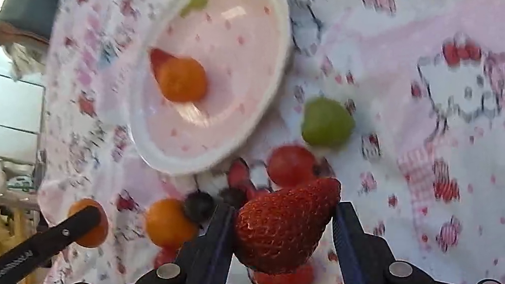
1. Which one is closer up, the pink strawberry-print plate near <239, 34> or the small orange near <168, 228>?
The small orange.
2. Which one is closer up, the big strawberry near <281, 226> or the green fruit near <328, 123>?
The big strawberry.
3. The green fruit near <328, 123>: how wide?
3.0 cm.
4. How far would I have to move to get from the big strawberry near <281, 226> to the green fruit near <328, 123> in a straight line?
8.8 cm.
